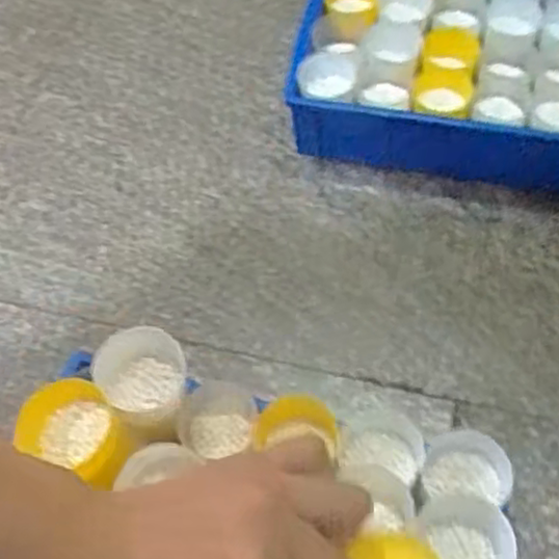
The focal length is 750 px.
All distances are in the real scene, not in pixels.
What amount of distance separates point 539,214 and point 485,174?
0.075 meters

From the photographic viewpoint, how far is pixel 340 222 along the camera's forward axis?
2.757ft

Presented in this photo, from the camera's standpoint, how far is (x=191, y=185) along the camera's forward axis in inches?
34.71

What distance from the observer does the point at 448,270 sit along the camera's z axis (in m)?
0.794

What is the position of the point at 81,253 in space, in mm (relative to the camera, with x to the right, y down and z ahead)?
(-221, -30, 853)

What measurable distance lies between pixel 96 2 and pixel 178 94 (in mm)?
198

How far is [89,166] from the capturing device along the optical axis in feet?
2.960

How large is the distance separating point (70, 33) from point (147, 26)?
100 millimetres

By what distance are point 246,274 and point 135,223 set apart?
148 mm

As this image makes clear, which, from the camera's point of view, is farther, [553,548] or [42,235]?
[42,235]

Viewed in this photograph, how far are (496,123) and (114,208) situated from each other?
43.6 cm

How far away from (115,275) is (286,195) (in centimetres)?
21.1

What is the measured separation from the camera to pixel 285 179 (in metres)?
0.870

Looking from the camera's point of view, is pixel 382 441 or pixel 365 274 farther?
pixel 365 274

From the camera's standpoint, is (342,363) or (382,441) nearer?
(382,441)

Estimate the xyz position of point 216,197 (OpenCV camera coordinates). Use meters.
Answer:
(-0.072, -0.094, 0.875)

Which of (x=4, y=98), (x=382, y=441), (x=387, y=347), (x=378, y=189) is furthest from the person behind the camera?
(x=4, y=98)

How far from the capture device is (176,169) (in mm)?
893

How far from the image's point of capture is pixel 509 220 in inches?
32.44

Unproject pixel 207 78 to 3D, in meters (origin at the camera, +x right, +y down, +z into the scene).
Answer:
(-0.093, -0.261, 0.984)

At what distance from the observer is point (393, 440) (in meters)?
0.571

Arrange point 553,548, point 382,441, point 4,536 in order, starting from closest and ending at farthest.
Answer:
point 4,536 < point 382,441 < point 553,548

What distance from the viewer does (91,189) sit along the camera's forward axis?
886mm
